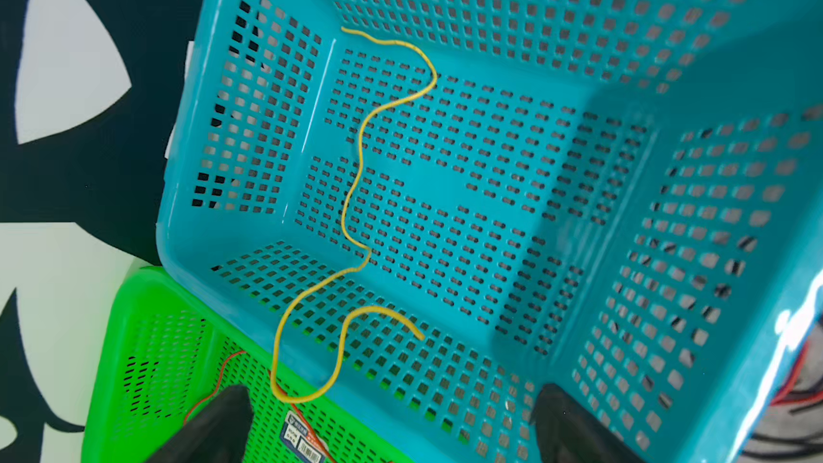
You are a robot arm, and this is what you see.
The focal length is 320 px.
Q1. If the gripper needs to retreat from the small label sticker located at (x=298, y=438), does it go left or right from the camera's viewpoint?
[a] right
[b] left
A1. a

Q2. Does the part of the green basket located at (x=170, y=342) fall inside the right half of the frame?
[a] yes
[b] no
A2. b

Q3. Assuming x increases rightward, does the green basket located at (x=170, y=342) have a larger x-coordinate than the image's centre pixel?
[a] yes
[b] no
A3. b

